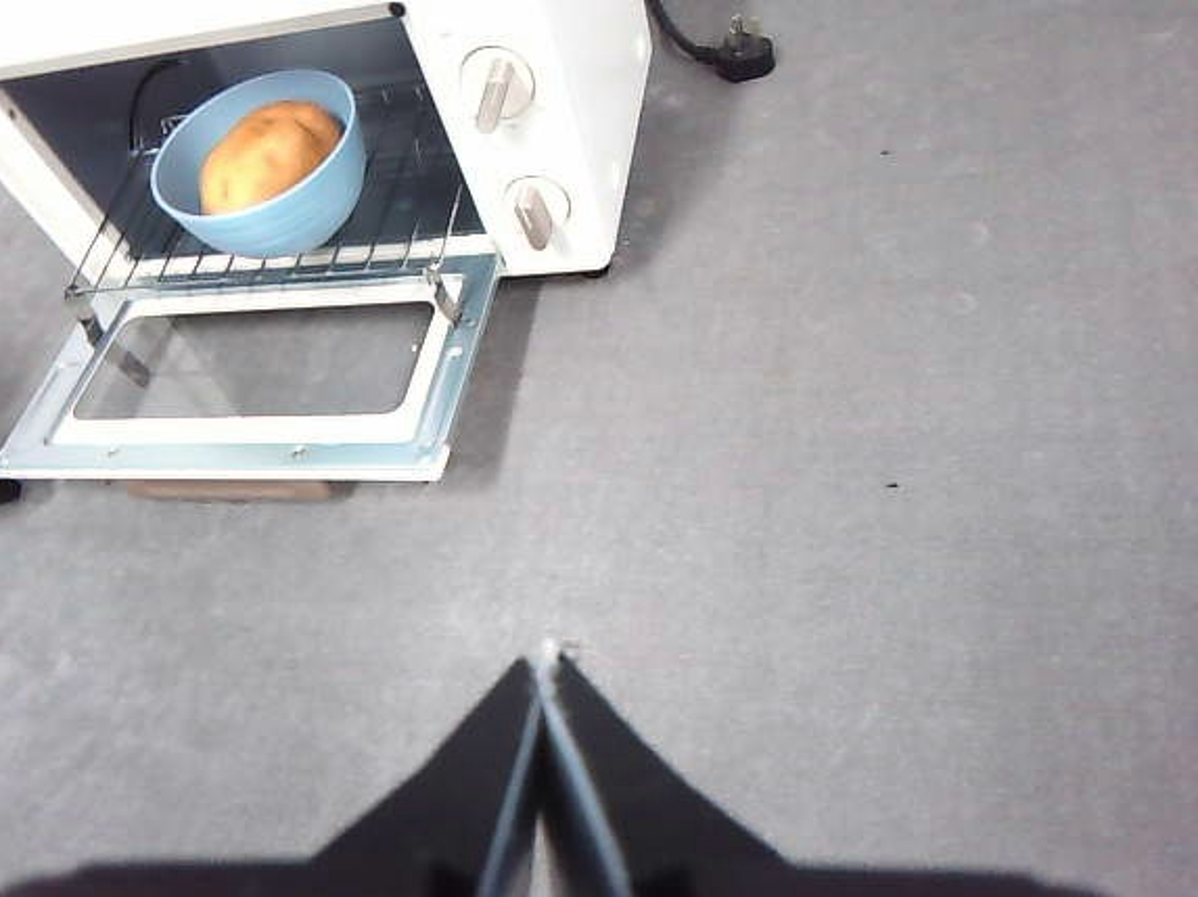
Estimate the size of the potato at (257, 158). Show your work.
Real size ≈ 8.2 cm
Edge pixels: (201, 196), (326, 113)
Size in the image = √((326 − 201)² + (196 − 113)²) = 150 px
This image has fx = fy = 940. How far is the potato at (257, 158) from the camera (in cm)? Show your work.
Depth = focal length × real size ÷ size in the image = 940 × 8.2 ÷ 150 = 51.4 cm
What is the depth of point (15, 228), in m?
0.780
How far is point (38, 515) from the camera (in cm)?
59.7
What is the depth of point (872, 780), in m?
0.391
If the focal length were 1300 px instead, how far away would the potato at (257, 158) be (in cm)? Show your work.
Depth = focal length × real size ÷ size in the image = 1300 × 8.2 ÷ 150 = 71.1 cm
